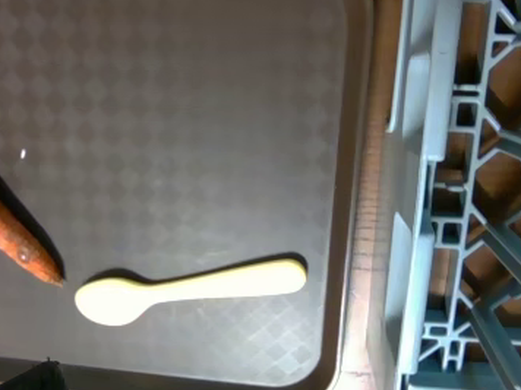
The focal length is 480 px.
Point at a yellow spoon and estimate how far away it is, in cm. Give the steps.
Location: (113, 300)
Opposite edges: (77, 305), (305, 280)
Apparent span = sqrt((305 - 77)^2 + (305 - 280)^2) = 229 px
Real span: about 15.8 cm
Distance from the camera = focal length * real span / apparent span = 480 * 15.8 / 229 = 33.1 cm
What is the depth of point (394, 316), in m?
0.231
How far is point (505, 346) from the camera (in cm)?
25.1
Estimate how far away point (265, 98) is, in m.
0.275
